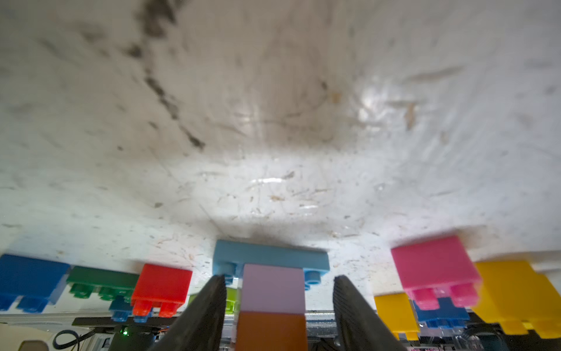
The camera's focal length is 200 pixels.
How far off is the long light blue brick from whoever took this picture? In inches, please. 4.0
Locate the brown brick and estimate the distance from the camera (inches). <271, 331>, 3.4 inches
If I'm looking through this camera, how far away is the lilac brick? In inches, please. 3.7
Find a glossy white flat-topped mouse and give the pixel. no glossy white flat-topped mouse in this image
